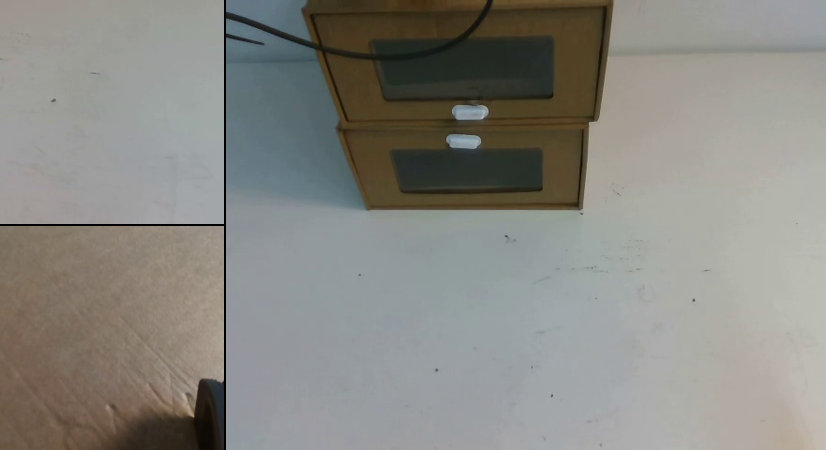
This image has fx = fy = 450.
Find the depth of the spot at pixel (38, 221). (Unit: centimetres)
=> 26.4 centimeters
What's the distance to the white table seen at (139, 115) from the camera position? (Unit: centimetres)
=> 33.5 centimeters
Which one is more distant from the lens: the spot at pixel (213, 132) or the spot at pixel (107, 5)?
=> The spot at pixel (107, 5)
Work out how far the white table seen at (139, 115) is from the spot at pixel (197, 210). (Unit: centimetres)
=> 9.2 centimeters
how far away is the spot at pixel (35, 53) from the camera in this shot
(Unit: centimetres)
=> 39.4 centimeters
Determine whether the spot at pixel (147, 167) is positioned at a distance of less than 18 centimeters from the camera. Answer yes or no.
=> No
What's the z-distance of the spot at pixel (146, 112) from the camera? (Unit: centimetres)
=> 33.8 centimeters
